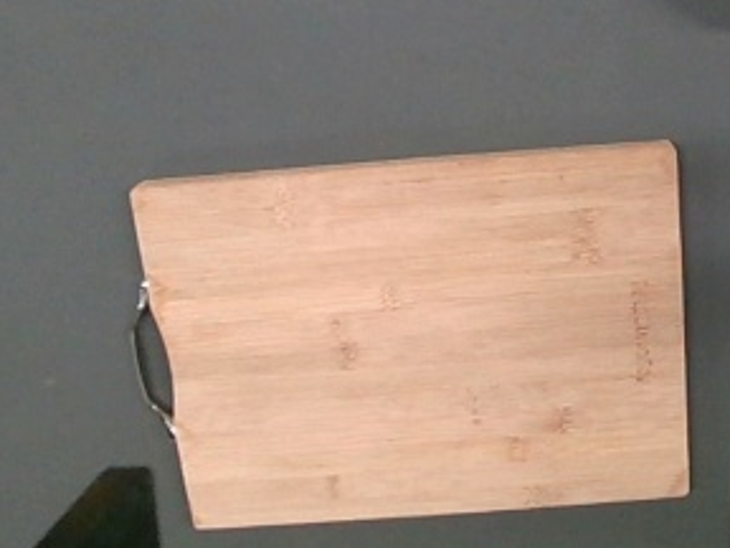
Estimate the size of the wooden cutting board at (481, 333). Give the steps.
Actual size: about 32.2 cm
Opposite edges: (169, 357), (682, 318)
Size in pixels = sqrt((682 - 169)^2 + (357 - 318)^2) = 514 px
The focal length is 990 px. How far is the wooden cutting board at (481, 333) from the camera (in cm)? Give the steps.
Depth = focal length * actual size / size in pixels = 990 * 32.2 / 514 = 62.0 cm
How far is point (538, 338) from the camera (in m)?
0.613
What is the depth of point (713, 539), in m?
0.660
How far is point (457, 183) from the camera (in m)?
0.588
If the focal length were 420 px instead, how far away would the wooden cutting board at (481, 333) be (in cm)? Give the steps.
Depth = focal length * actual size / size in pixels = 420 * 32.2 / 514 = 26.3 cm
